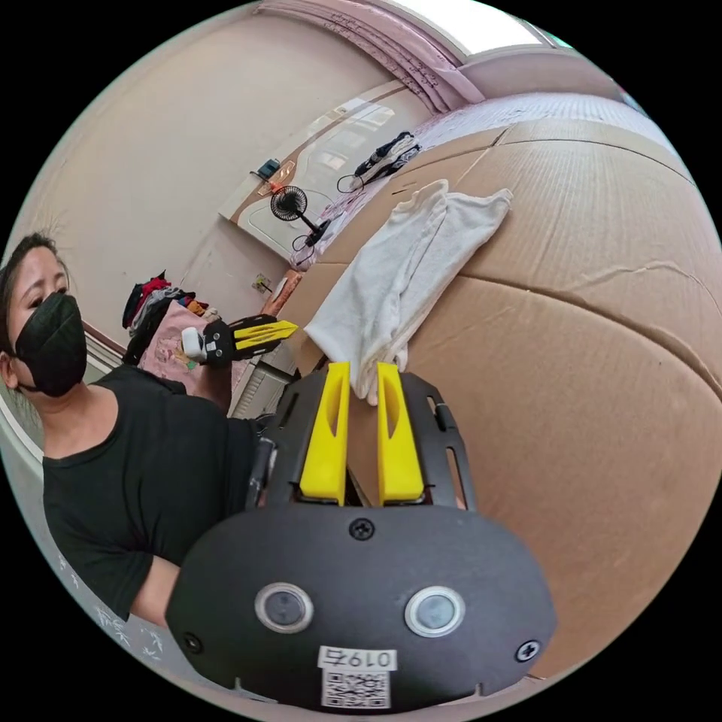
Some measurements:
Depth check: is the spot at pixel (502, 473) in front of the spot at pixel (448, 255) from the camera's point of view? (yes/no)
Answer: Yes.
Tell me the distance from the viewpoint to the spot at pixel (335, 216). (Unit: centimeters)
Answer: 146.3cm.
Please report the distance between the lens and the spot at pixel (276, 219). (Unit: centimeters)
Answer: 169.0cm.
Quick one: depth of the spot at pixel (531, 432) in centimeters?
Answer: 17.7cm.
